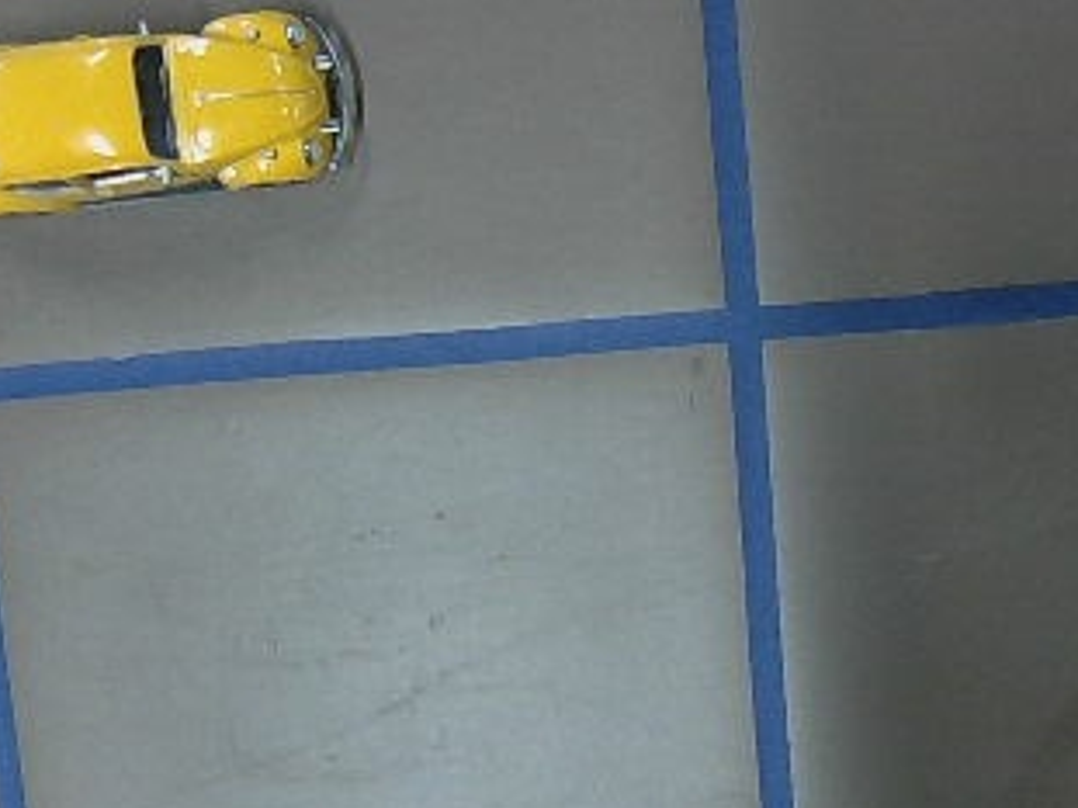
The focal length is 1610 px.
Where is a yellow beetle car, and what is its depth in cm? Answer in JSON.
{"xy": [237, 105], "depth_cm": 44.5}
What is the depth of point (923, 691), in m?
0.49
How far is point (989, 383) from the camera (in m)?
0.48
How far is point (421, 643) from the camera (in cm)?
49.4
